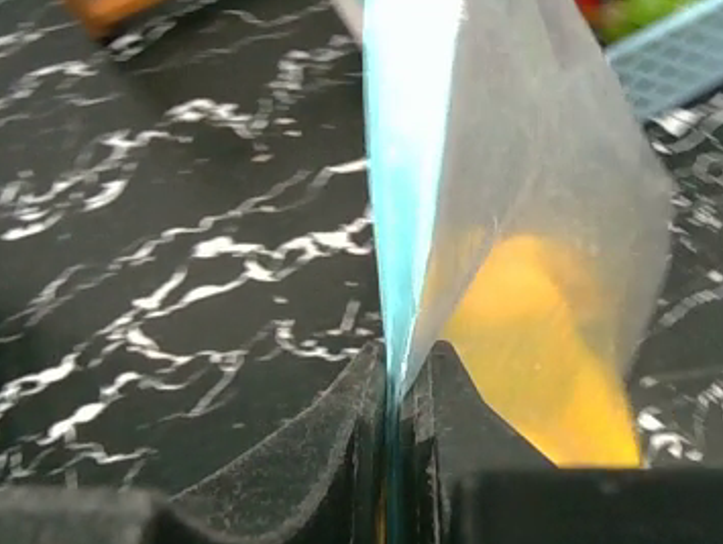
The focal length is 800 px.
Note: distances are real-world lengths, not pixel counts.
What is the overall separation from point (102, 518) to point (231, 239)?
437mm

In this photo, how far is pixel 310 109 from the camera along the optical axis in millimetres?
498

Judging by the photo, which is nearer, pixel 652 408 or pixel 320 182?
pixel 652 408

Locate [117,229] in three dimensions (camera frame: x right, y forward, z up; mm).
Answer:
(-144, 493, 26)

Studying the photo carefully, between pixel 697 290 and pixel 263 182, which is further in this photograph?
pixel 263 182

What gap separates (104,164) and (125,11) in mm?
114

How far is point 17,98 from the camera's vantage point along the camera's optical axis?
569mm

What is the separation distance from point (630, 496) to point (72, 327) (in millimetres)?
467

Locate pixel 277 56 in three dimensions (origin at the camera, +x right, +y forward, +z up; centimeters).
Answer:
(-5.3, 52.7, 14.0)

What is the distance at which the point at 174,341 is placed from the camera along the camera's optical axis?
1.469 ft

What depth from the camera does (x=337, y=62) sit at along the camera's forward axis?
1.676 feet

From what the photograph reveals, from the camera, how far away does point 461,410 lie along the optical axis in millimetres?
106

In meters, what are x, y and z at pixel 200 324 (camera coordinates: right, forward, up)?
(-0.086, 0.448, -0.029)

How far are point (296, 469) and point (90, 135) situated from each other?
48.9 cm

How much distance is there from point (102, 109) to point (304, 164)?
6.16 inches

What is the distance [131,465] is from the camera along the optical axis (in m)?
0.421

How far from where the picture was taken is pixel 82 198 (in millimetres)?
512

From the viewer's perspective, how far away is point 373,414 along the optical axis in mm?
113

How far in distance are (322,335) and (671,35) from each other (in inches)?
9.00

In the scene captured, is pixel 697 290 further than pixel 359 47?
No

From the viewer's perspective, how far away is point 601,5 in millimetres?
412

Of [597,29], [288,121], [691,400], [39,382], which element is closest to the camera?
[691,400]

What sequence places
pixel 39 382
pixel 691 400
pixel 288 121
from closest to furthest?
pixel 691 400 < pixel 39 382 < pixel 288 121
